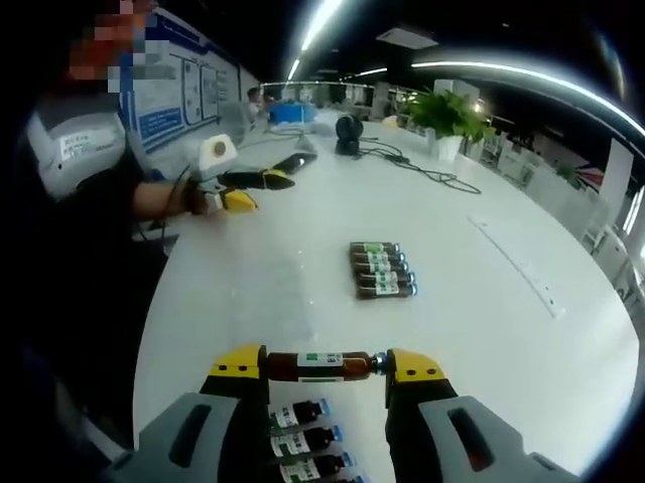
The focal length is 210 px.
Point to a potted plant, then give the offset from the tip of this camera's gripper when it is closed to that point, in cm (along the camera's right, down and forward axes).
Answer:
(444, 113), offset (42.6, -59.0, 50.4)

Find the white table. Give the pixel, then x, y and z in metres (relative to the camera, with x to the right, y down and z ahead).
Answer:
(301, 292), at (-0.036, 0.049, 0.236)

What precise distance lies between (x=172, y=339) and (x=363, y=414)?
0.673 ft

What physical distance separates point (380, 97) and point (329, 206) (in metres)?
6.096

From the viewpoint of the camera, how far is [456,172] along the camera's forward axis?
0.659m

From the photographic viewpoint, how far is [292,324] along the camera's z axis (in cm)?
20.3

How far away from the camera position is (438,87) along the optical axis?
367.0 centimetres

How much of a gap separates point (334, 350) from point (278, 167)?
1.592ft

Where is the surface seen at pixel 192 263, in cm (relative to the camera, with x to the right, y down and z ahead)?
(-20.2, 2.0, 25.9)

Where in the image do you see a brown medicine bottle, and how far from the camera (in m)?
[320,364], 0.092 m

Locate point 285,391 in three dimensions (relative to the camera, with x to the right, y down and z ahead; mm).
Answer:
(-41, 122, 149)

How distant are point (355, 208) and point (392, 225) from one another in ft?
0.255

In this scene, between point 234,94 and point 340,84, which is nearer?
point 234,94

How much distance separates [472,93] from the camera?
319.5cm

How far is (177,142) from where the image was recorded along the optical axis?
75.02 inches

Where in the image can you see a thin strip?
(520, 268)

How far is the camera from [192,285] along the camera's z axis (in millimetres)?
230

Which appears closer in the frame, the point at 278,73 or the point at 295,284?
the point at 295,284

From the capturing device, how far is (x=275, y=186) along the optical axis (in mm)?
303

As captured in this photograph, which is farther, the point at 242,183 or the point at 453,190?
the point at 453,190

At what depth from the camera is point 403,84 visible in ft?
13.960
